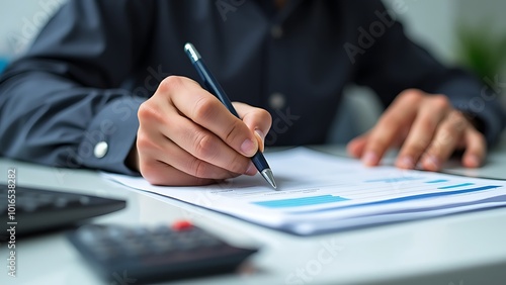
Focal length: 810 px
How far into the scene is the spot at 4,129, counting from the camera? About 29.9 inches.
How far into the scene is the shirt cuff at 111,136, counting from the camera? About 27.0 inches.
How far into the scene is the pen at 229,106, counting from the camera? About 23.9 inches.
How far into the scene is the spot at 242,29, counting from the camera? About 36.5 inches.
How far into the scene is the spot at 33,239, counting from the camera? About 18.5 inches.
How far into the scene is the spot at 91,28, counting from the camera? About 32.9 inches.
